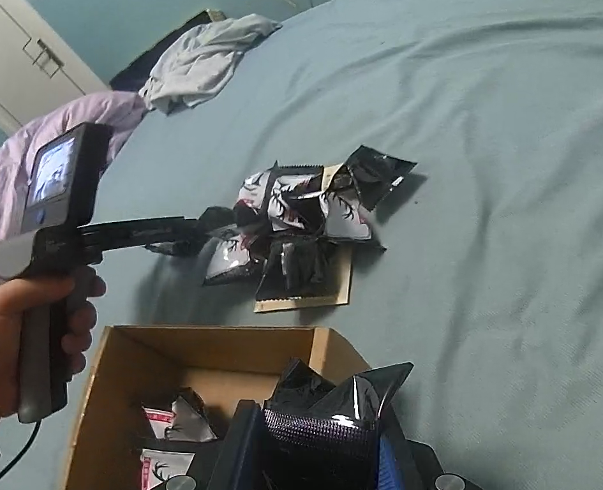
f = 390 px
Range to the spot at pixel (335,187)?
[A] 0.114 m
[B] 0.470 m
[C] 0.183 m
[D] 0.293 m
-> [D]
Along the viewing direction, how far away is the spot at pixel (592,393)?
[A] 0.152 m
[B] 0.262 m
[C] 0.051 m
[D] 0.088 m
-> [A]
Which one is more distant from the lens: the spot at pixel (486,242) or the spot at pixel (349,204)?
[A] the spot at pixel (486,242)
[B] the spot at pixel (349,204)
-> [B]
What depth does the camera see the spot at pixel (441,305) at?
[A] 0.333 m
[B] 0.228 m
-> [B]
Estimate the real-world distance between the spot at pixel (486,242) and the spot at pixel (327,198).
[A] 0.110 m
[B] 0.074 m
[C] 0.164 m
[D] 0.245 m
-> [A]
